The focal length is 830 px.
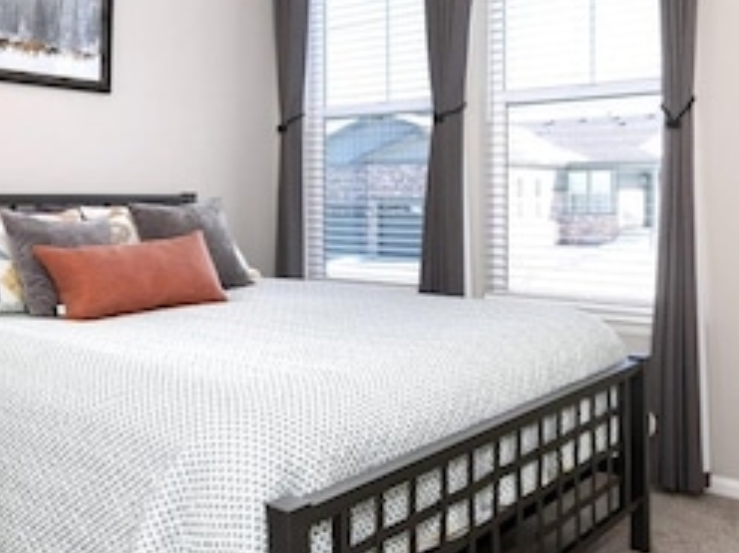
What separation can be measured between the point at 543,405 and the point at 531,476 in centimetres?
19

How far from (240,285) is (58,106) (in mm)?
1129

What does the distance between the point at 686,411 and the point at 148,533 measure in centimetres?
224

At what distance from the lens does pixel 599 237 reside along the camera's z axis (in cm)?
345

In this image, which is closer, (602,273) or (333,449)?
(333,449)

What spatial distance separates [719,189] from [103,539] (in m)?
2.48

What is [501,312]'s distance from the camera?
261 cm

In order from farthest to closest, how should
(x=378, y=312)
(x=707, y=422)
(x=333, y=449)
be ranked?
(x=707, y=422)
(x=378, y=312)
(x=333, y=449)

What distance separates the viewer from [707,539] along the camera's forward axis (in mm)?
2736

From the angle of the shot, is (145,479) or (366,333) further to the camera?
(366,333)

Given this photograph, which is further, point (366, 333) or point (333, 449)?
point (366, 333)

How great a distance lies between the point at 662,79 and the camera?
3108 mm

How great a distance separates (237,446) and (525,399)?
35.8 inches

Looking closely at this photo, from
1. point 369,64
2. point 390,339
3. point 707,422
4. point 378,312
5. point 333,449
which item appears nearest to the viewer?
point 333,449

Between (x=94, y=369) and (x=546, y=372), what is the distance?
45.3 inches

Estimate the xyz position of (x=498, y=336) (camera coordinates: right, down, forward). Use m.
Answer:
(0.35, 0.16, 2.26)

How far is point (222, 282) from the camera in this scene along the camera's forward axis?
3.35m

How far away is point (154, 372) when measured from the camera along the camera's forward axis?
178 cm

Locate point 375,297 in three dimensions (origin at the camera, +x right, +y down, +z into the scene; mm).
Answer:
(21, 69, 3061)

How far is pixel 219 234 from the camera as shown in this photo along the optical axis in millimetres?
3446

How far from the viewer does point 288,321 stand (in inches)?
97.7

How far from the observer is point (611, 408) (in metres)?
2.50

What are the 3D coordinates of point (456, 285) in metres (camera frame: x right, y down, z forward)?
(0.38, 0.03, 3.68)
